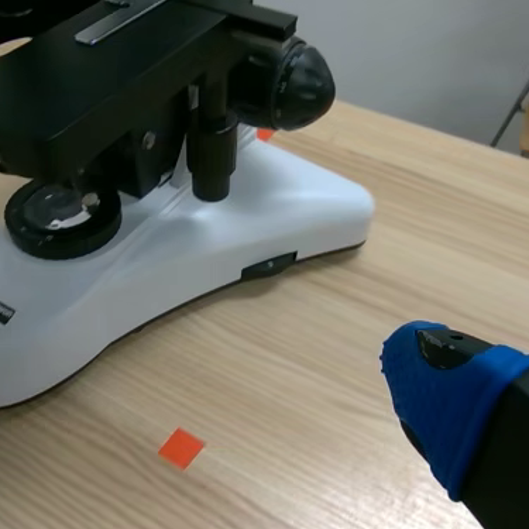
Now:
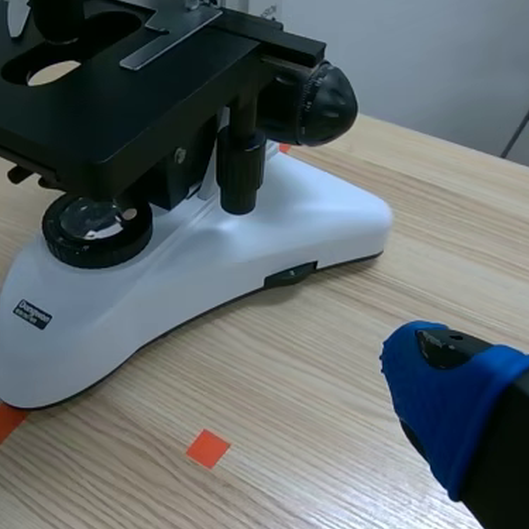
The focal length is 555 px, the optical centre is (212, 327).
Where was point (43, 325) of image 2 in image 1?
[5, 320]
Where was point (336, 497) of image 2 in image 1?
[315, 497]
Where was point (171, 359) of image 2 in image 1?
[144, 354]
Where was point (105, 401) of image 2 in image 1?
[73, 399]
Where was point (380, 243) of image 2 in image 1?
[362, 233]
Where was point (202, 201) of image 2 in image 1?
[174, 188]
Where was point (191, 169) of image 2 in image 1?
[162, 157]
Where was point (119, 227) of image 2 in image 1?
[85, 216]
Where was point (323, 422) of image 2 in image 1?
[303, 419]
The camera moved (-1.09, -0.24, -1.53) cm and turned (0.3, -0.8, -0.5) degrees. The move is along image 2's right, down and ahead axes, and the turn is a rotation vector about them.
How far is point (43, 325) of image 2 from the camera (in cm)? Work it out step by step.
Match in image 1: (5, 320)
Lens distortion: small
Without the rotation = (5, 320) rotated by (-0.3, 0.8, 0.5) degrees = (14, 321)
Disparity in x = 14 - 43 = -29 px
Pixels from centre = 14 - 212 = -198 px
Depth = (focal length * move right - pixels from centre * move ahead) / disparity = (555 * (-1.09) - (-198) * (-1.53)) / (-29) = (-604.95 - 302.94) / (-29) = -907.89 / (-29) = 31.3 cm
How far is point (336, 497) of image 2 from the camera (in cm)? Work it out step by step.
Match in image 1: (315, 497)
Lens distortion: small
Without the rotation = (315, 497) rotated by (-0.3, 0.8, 0.5) degrees = (322, 502)
Disparity in x = 322 - 336 = -14 px
Pixels from centre = 322 - 212 = 110 px
Depth = (focal length * move right - pixels from centre * move ahead) / disparity = (555 * (-1.09) - 110 * (-1.53)) / (-14) = (-604.95 - (-168.3)) / (-14) = -436.65 / (-14) = 31.2 cm
